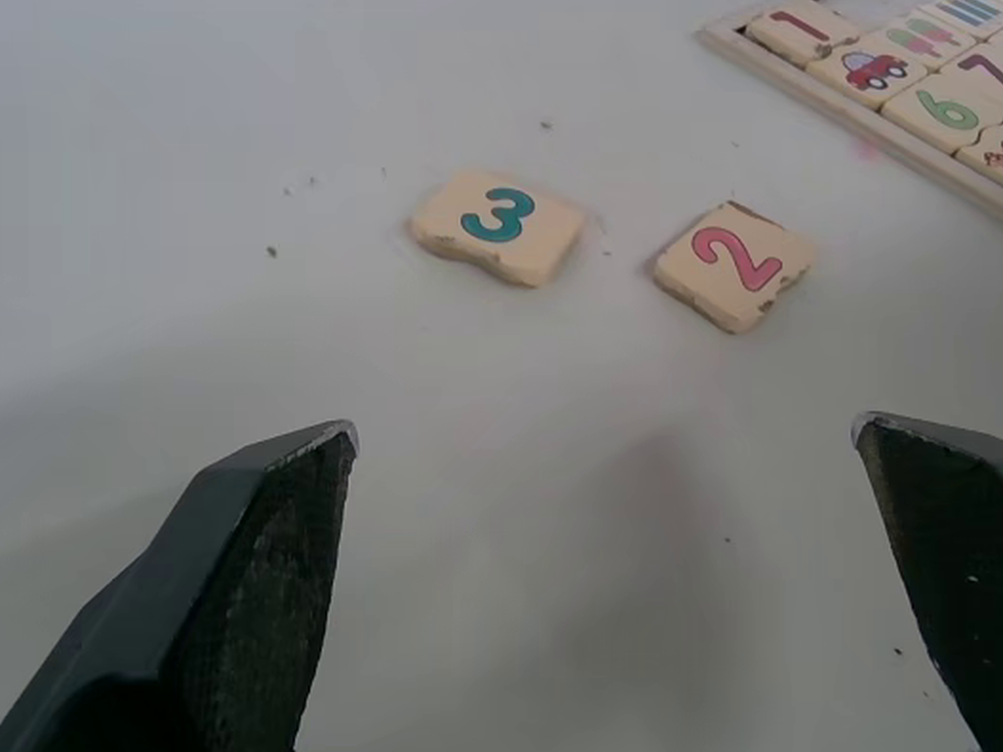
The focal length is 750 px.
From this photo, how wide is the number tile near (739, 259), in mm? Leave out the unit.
26
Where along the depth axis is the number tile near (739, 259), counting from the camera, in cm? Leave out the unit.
17.5
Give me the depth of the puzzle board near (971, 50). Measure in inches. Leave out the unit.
9.9
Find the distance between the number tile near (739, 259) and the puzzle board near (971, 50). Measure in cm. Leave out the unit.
15.2
